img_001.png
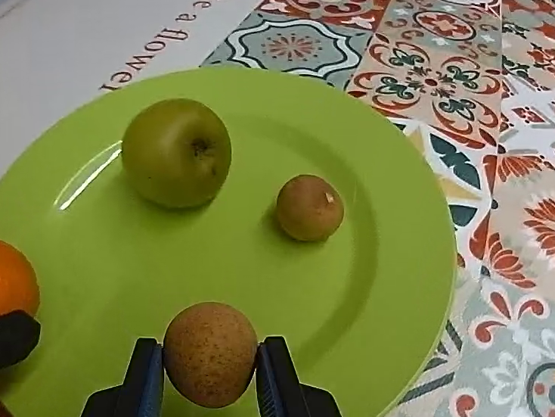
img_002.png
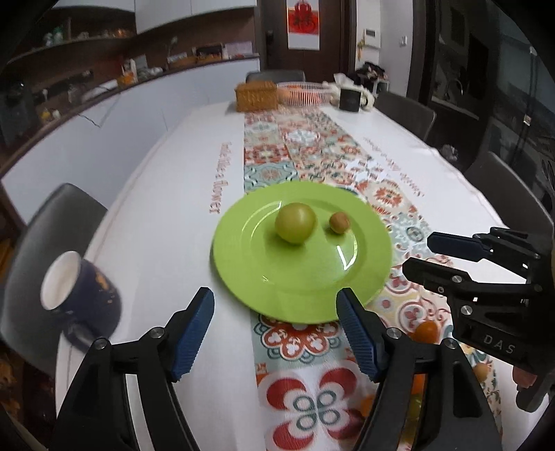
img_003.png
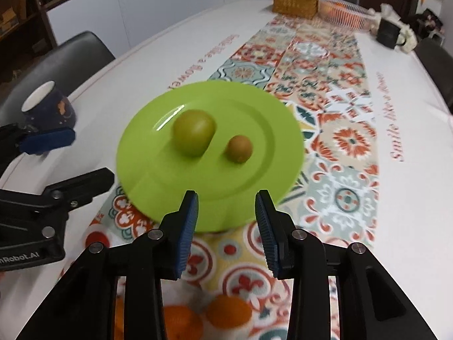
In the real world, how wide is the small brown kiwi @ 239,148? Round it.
3 cm.
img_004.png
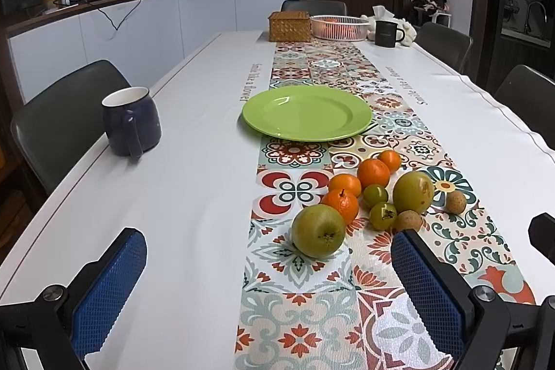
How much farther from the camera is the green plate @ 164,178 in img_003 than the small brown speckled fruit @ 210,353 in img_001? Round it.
10 cm.
